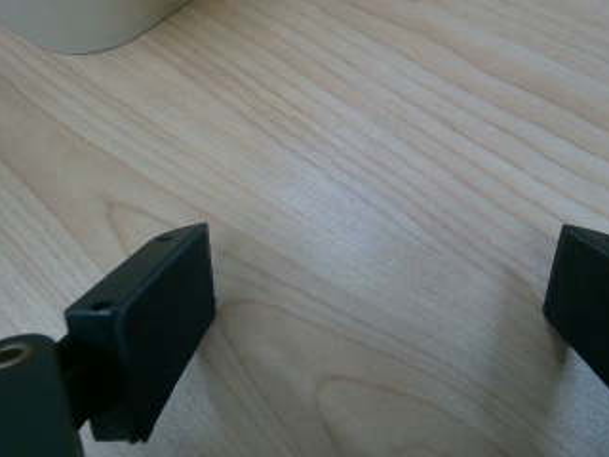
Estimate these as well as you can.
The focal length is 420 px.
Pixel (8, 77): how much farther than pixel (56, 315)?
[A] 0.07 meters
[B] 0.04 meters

B

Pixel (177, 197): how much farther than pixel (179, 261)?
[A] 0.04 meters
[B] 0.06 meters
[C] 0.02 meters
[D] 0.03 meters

A

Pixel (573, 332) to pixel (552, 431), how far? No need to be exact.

0.02 meters

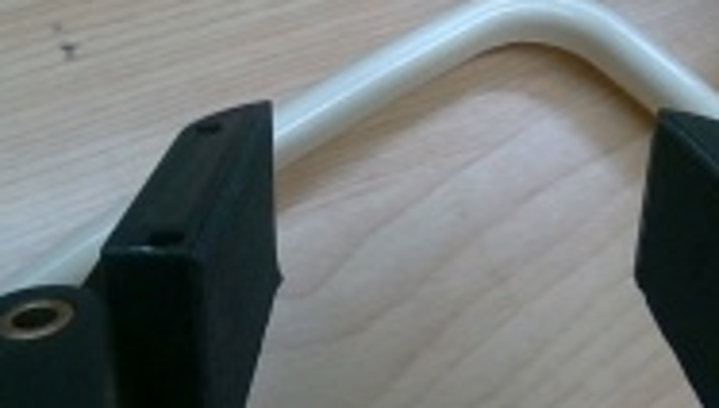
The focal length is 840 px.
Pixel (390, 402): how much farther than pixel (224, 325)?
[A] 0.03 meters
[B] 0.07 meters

B

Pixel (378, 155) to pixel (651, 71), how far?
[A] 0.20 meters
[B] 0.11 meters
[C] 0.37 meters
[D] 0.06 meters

D

